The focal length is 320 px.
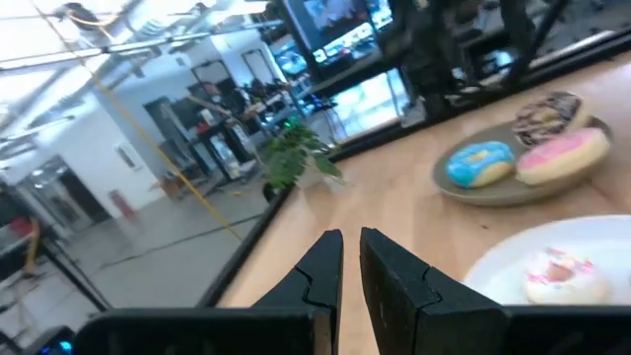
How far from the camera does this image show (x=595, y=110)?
426 millimetres

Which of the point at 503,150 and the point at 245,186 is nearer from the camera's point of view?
the point at 503,150

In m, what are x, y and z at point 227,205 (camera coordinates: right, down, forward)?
(-0.976, 0.267, 3.431)

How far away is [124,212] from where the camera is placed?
4.099m

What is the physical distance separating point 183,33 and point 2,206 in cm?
284.6

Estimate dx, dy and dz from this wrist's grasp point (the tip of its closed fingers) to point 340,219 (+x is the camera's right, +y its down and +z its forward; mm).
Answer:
(26, 43, 404)

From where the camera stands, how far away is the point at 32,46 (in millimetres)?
3429

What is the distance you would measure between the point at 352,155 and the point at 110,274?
3.554 meters

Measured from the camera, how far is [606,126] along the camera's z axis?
1.161ft

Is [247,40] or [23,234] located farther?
[247,40]

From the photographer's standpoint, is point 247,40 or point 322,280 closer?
point 322,280

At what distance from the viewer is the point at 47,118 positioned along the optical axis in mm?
3631

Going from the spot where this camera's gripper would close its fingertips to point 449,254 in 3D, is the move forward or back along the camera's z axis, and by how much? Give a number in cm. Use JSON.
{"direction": "forward", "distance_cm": 22.3}

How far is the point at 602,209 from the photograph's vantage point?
0.937 ft

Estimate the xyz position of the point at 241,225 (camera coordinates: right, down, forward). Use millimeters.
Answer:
(-668, 386, 2770)

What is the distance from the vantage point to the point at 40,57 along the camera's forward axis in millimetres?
3458

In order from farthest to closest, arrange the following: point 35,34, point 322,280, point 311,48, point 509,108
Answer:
point 35,34
point 311,48
point 509,108
point 322,280

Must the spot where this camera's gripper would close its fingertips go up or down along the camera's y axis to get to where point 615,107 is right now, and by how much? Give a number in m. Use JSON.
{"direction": "up", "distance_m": 0.113}

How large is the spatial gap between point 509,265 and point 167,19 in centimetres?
457.3

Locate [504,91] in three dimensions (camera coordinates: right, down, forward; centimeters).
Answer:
(35.8, -17.2, 60.9)

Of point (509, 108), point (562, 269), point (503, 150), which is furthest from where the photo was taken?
point (509, 108)

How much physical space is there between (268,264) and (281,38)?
3853mm

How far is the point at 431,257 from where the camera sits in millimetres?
340

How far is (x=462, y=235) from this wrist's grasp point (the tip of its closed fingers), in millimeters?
283

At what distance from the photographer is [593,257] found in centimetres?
24.6

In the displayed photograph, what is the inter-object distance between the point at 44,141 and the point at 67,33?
124.8 centimetres

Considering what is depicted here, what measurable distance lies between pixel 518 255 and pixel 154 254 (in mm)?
3456
